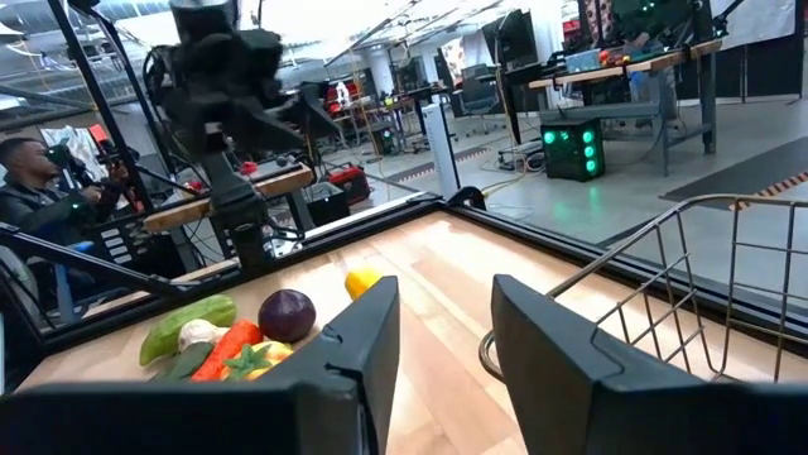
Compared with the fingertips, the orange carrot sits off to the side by 195 mm left.
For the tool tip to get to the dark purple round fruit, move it 145 mm left, 207 mm down and 319 mm forward.
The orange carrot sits 476 mm from the camera.
